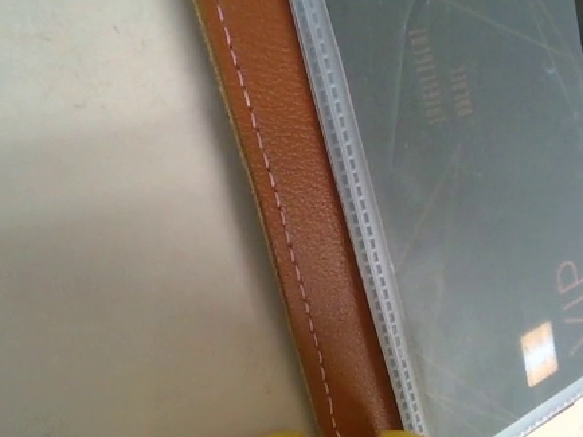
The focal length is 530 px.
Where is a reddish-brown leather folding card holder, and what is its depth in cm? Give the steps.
Position in the image: (286, 206)
Opposite edges: (266, 238), (342, 215)
Size in pixels = sqrt((342 - 266)^2 + (238 - 215)^2) = 79 px
Real size: about 1.2 cm
Distance = focal length * real size / size in pixels = 530 * 1.2 / 79 = 8.1 cm
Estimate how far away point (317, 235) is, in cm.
8.1
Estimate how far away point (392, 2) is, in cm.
8.1
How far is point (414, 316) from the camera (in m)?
0.09
